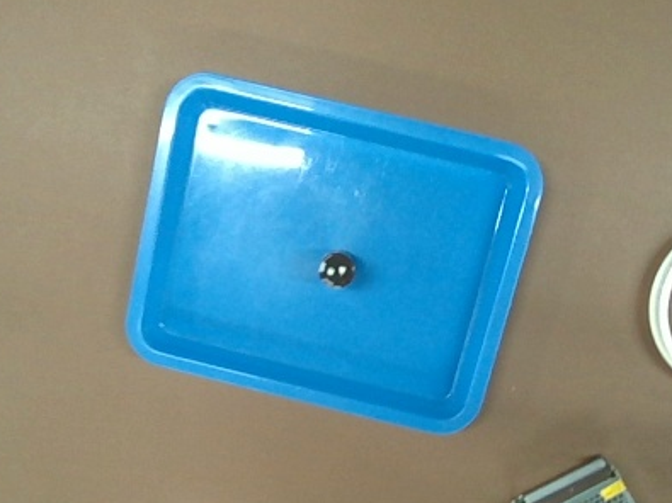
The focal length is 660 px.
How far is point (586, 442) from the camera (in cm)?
63.0
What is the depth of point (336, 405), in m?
0.611
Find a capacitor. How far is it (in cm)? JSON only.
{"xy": [337, 267], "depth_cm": 56.7}
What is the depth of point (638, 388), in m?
0.617
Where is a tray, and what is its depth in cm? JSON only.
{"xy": [228, 293], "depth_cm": 62.4}
